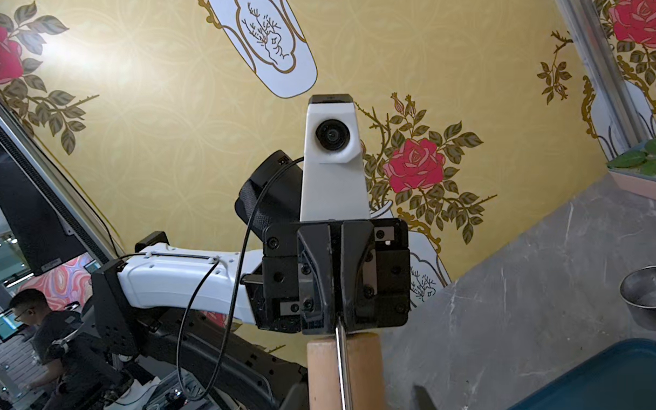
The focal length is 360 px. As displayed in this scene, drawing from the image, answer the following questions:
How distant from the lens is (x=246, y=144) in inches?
28.20

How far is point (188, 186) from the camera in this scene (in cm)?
73.2

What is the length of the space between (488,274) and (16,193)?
90.5cm

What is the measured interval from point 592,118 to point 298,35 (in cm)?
62.7

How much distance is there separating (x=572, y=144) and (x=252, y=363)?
0.74 metres

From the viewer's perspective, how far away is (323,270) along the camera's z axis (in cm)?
18.8

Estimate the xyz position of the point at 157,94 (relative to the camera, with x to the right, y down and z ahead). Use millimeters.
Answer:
(-313, -191, 693)

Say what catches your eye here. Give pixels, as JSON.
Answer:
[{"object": "thin metal rod", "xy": [344, 387]}]

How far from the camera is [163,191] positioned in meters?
0.73

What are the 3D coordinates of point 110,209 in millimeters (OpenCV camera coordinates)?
(-419, 7, 738)

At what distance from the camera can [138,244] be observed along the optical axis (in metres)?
0.48

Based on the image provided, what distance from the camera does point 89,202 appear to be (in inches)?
28.91

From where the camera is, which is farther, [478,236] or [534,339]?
[478,236]

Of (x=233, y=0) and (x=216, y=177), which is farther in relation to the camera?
(x=216, y=177)

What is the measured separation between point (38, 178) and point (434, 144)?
29.65 inches

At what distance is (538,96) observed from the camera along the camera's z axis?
2.343ft

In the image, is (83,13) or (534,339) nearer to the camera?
(534,339)

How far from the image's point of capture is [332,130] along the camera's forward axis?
236mm
